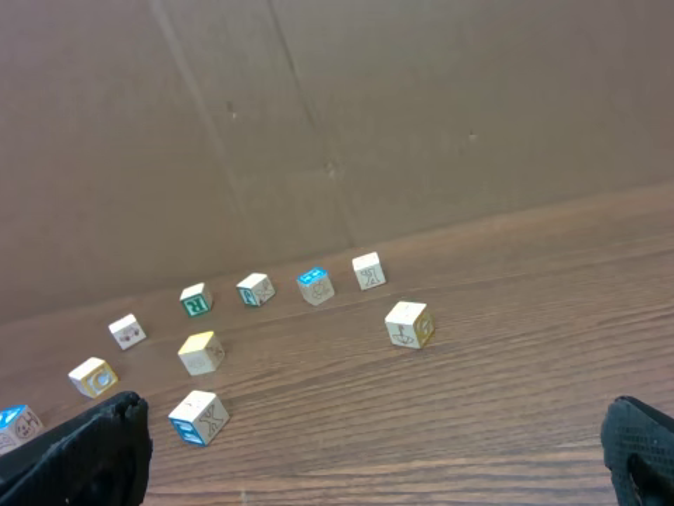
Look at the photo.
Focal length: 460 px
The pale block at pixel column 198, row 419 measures 0.044 meters across.
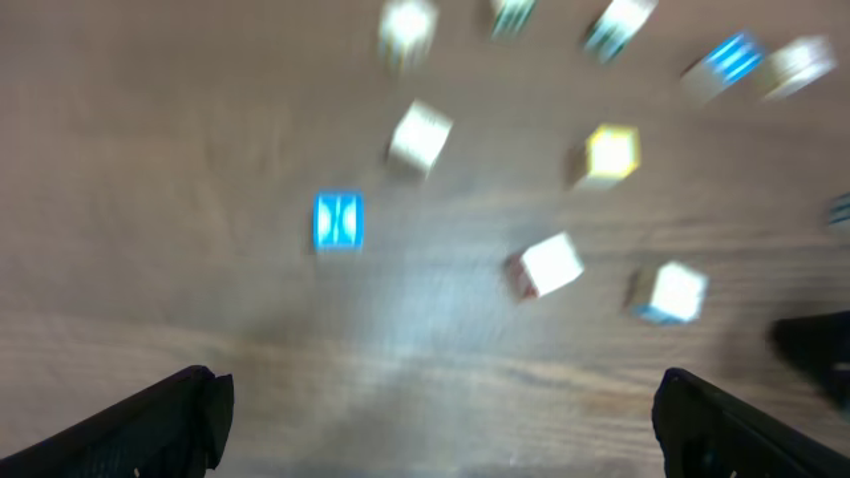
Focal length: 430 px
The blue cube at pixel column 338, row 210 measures 0.031 meters across.
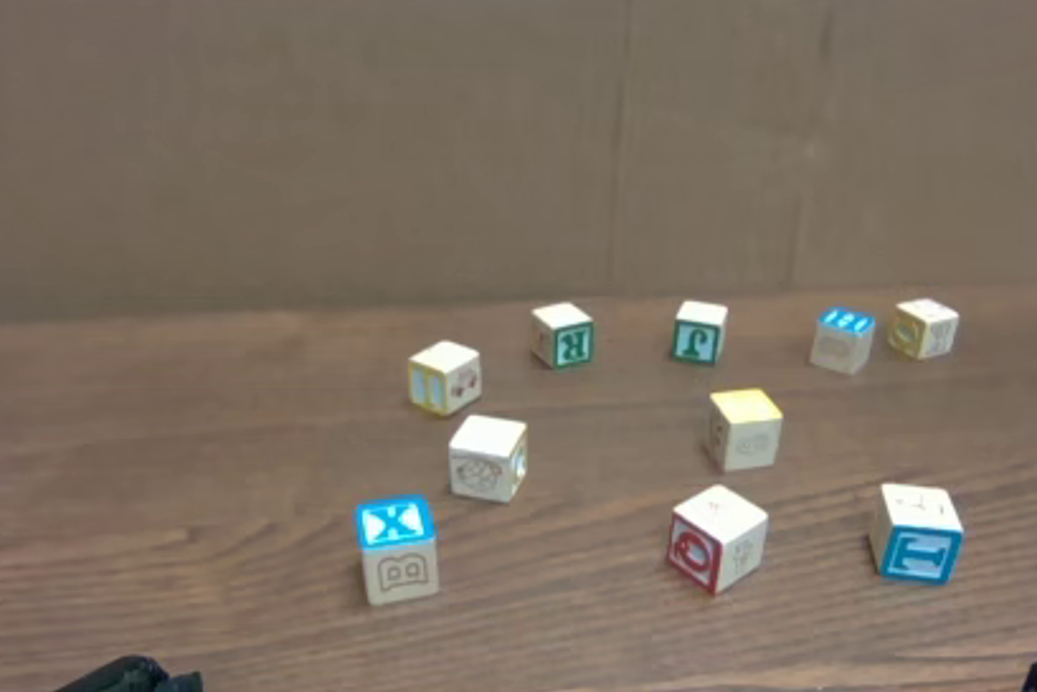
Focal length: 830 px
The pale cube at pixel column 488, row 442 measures 0.036 meters across.
